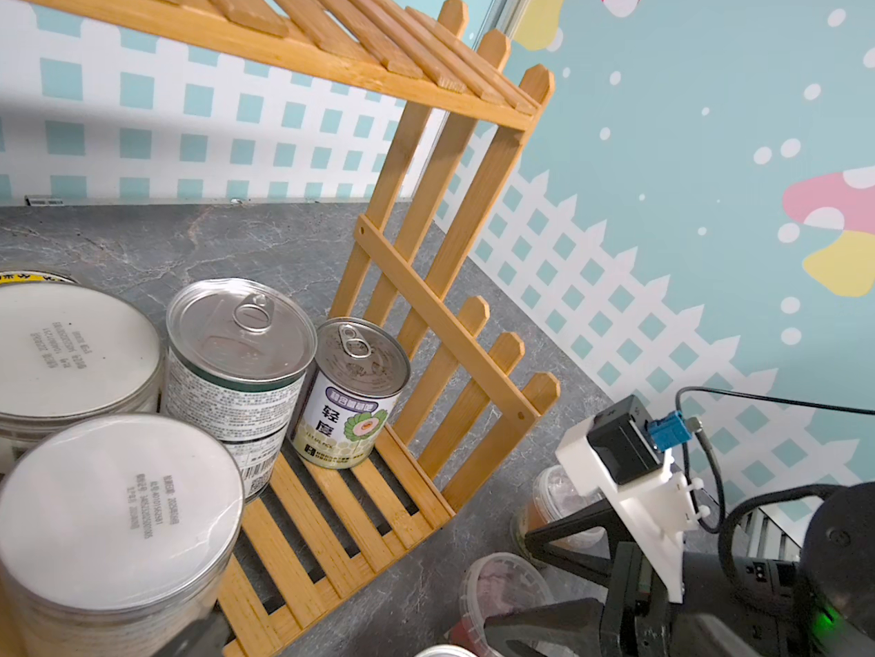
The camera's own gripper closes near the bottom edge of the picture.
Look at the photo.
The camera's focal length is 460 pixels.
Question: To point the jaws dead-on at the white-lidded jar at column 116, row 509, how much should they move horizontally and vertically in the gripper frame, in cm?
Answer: It's 12.8 cm to the left and 3.4 cm down.

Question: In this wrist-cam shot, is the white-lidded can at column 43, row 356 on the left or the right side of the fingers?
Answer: Should be left.

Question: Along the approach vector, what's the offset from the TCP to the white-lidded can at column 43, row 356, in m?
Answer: About 0.129 m.

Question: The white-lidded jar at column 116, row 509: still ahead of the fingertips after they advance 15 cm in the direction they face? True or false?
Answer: false

